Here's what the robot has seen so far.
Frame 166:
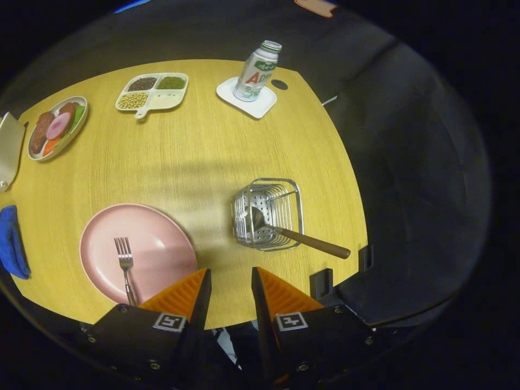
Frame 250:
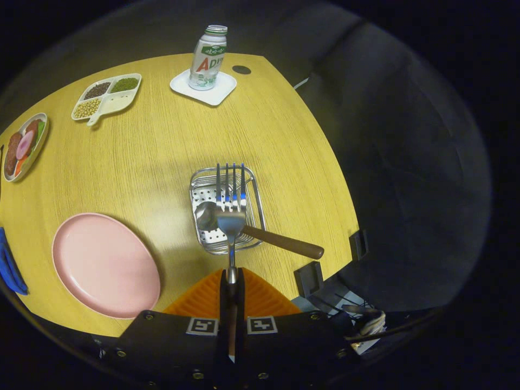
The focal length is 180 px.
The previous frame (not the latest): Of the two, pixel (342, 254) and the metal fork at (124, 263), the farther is the metal fork at (124, 263).
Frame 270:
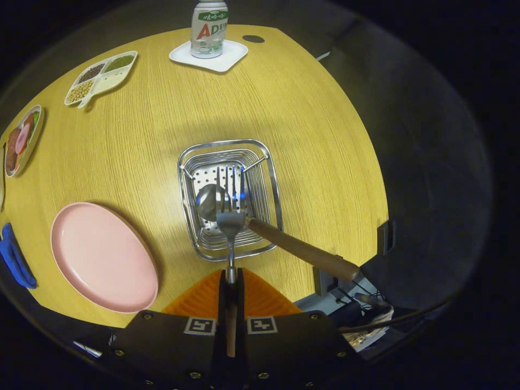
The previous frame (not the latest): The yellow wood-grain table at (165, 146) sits 27cm from the camera.
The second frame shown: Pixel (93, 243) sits 17cm from the camera.
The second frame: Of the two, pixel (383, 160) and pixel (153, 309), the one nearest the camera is pixel (153, 309).
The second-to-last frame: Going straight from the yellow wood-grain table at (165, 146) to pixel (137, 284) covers 27cm.
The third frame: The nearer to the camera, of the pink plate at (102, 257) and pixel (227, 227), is pixel (227, 227).
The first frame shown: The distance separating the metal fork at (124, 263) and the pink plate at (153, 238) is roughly 7cm.
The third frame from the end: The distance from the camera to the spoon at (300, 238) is 21cm.
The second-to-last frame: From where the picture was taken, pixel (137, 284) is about 19cm away.
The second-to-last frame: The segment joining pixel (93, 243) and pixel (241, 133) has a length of 35cm.
